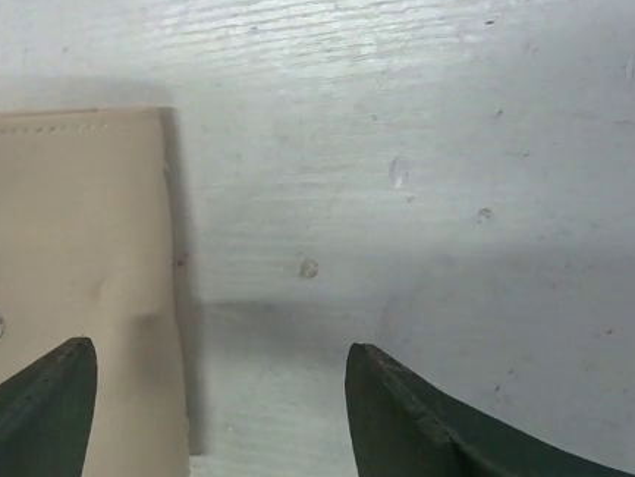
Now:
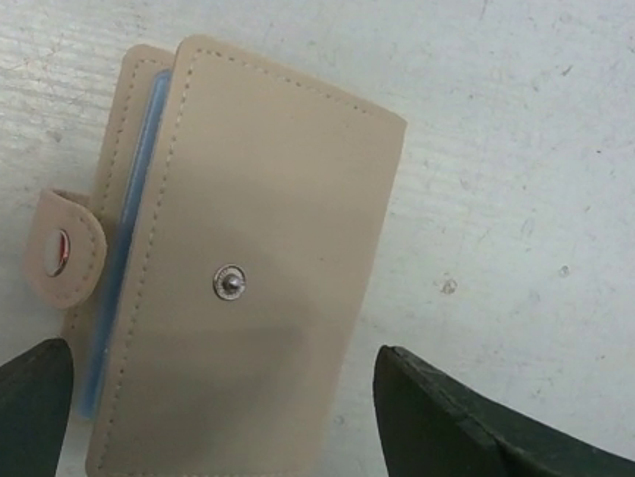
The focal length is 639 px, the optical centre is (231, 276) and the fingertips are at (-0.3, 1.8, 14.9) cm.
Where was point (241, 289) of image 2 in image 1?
out of view
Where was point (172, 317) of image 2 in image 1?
out of view
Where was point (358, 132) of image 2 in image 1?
[59, 152]
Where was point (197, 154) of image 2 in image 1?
out of view
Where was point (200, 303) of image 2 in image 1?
out of view
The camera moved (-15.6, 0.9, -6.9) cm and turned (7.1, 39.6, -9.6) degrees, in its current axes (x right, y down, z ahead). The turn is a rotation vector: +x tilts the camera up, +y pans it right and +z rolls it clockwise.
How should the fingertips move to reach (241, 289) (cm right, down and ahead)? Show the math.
In image 1: out of view, so can't triangulate
Estimated depth ≈ 15.4 cm
Right of the camera = (x − centre x) × depth ÷ focal length = (241 − 231) × 15.4 ÷ 639 = 0.2 cm
Down from the camera = (y − centre y) × depth ÷ focal length = (289 − 276) × 15.4 ÷ 639 = 0.3 cm
From the fingertips = (right, down, depth) − fingertips = (0.2, 0.3, 15.4) − (-0.3, 1.8, 14.9) = (0.5, -1.5, 0.5) cm
Is that point where the fingertips would close? maybe
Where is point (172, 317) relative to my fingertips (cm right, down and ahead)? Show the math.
In image 1: out of view, so can't triangulate
Estimated depth ≈ 14.8 cm
Right of the camera = (x − centre x) × depth ÷ focal length = (172 − 231) × 14.8 ÷ 639 = -1.4 cm
Down from the camera = (y − centre y) × depth ÷ focal length = (317 − 276) × 14.8 ÷ 639 = 0.9 cm
From the fingertips = (right, down, depth) − fingertips = (-1.4, 0.9, 14.8) − (-0.3, 1.8, 14.9) = (-1.1, -0.9, -0.1) cm
Is that point where the fingertips would close? maybe
